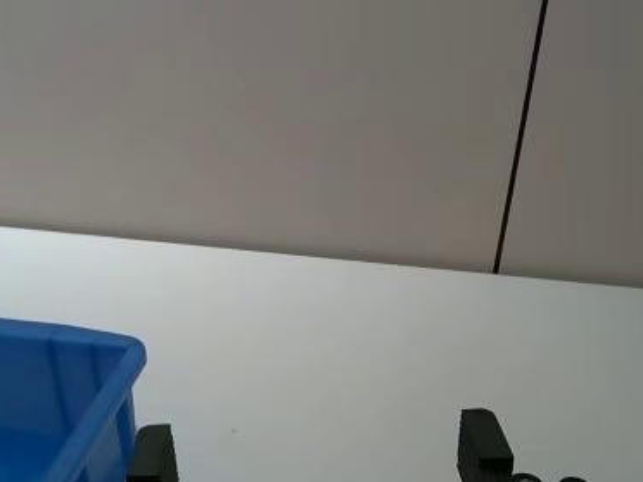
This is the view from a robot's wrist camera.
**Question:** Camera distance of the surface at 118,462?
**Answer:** 13 in

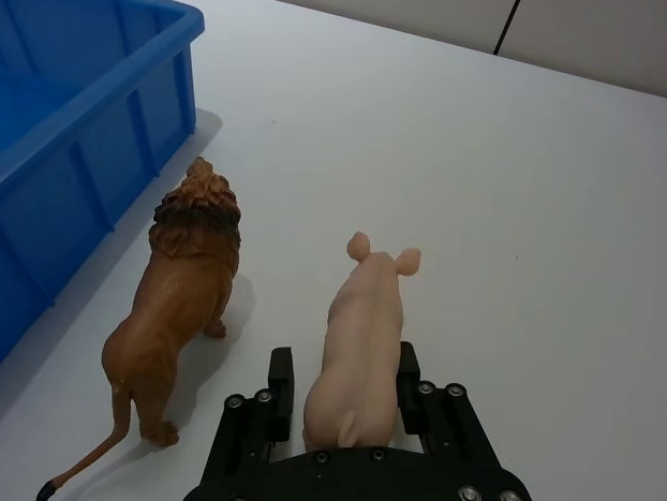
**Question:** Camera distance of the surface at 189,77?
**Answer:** 10 in

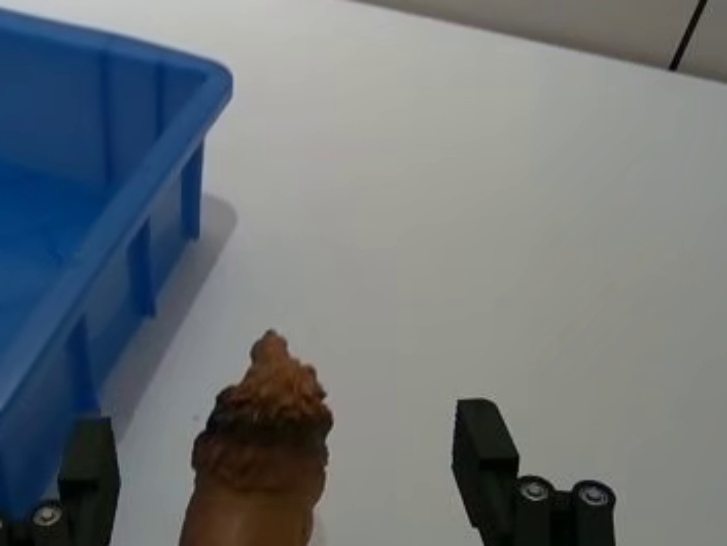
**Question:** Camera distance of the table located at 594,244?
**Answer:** 15 in

